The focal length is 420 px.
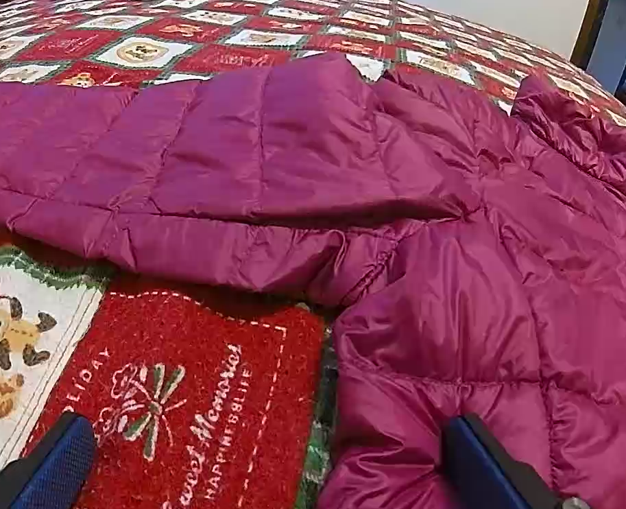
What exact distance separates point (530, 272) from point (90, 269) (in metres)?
0.151

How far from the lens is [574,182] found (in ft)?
0.695

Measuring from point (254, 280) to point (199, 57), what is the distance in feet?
0.860

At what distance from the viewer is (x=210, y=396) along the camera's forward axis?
0.350 ft

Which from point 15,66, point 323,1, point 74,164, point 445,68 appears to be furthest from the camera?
point 323,1

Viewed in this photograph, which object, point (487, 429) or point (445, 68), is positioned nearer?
point (487, 429)

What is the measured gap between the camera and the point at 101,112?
18.6 cm

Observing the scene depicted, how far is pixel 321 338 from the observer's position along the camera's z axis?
12.7cm

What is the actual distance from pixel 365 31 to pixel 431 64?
14.0 cm

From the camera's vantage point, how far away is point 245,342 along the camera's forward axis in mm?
121

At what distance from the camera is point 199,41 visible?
349 millimetres

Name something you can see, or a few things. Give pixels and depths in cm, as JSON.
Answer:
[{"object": "jacket", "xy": [504, 247], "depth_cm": 14.3}, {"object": "bed", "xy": [195, 357], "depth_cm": 11.3}]

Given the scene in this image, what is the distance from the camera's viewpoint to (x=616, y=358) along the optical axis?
0.357 feet

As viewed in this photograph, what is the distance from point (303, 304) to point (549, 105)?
255 mm

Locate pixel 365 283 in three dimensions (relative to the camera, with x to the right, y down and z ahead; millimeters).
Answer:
(17, 9, 133)

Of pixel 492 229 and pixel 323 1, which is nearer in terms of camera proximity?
pixel 492 229

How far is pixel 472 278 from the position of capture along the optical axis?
0.122 metres

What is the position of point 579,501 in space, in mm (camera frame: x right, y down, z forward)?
(56, 47, 62)
